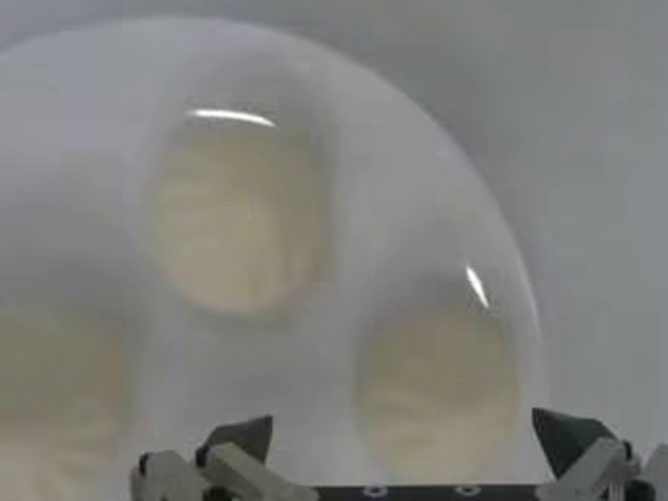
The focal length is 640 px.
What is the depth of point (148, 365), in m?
0.27
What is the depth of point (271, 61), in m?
0.29
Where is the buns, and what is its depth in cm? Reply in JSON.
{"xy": [236, 213], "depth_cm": 29.3}
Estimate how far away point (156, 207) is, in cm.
27.8
